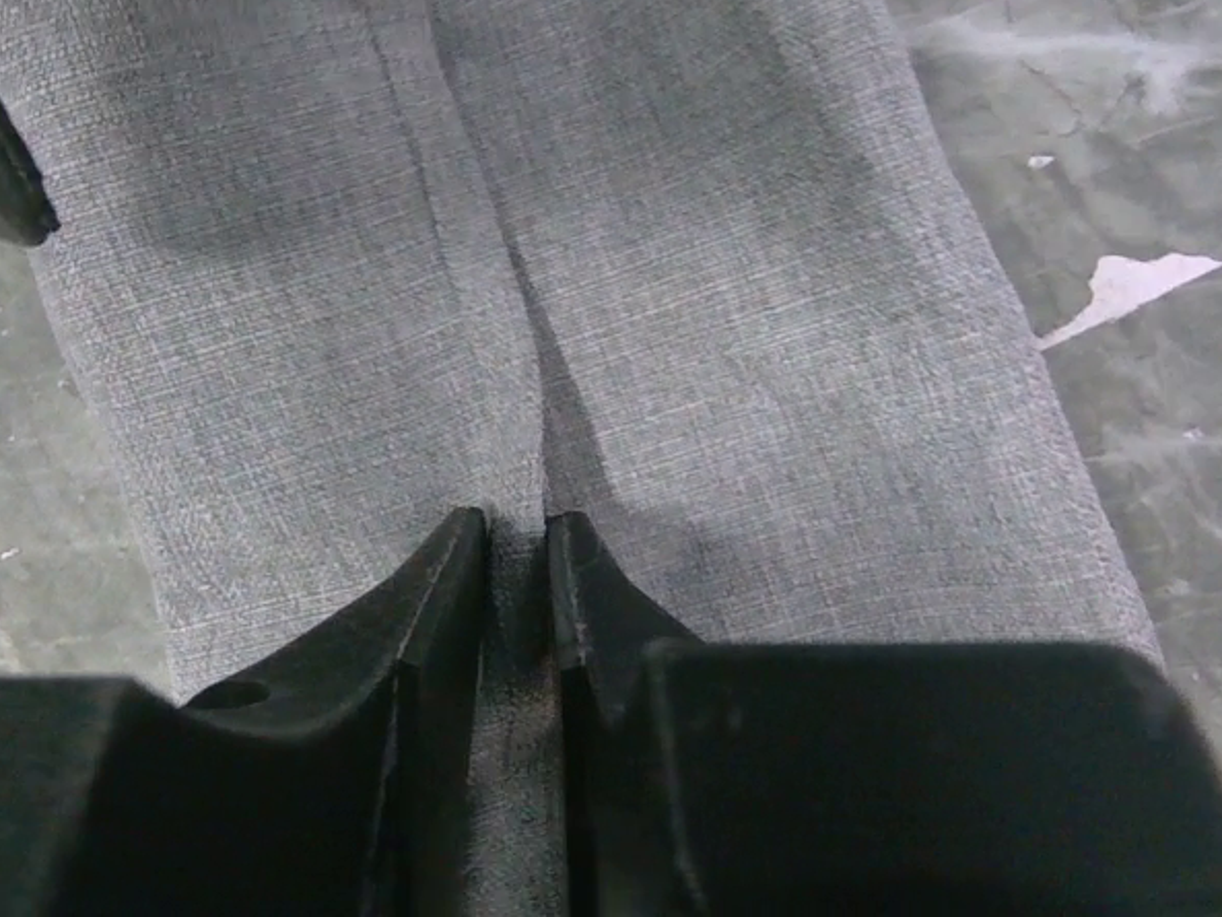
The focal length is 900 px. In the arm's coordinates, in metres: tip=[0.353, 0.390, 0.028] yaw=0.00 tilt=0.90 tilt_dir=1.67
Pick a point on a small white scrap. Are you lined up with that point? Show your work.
Small white scrap: at (1130, 283)
Spot straight below the gripper: (522, 528)
Gap right in the picture ≈ 0.103 m
Gap up in the picture ≈ 0.042 m
Picture right, in the arm's axes = (cos(yaw), sin(yaw)) = (cos(0.00), sin(0.00)) = (1.000, 0.000)
Picture up, in the arm's axes = (-sin(yaw), cos(yaw)) = (0.000, 1.000)
Move = gap right * picture right + gap up * picture up = 0.103 * (1.000, 0.000) + 0.042 * (0.000, 1.000) = (0.103, 0.042) m
New position = tip + move = (0.353, 0.390) + (0.103, 0.042) = (0.456, 0.432) m
Distance to move = sqrt(0.103^2 + 0.042^2) = 0.111 m
Lined up (within 0.02 m)? 0.111 >= 0.02, so no
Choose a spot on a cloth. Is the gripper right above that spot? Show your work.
Cloth: at (516, 248)
Spot straight below the gripper: (522, 528)
Gap right in the picture ≈ -0.002 m
Gap up in the picture ≈ 0.048 m
Picture right, in the arm's axes = (cos(yaw), sin(yaw)) = (cos(0.00), sin(0.00)) = (1.000, 0.000)
Picture up, in the arm's axes = (-sin(yaw), cos(yaw)) = (0.000, 1.000)
Move = gap right * picture right + gap up * picture up = -0.002 * (1.000, 0.000) + 0.048 * (0.000, 1.000) = (-0.002, 0.048) m
New position = tip + move = (0.353, 0.390) + (-0.002, 0.048) = (0.351, 0.438) m
Distance to move = sqrt((-0.002)^2 + 0.048^2) = 0.048 m
Lined up (within 0.02 m)? 0.048 >= 0.02, so no
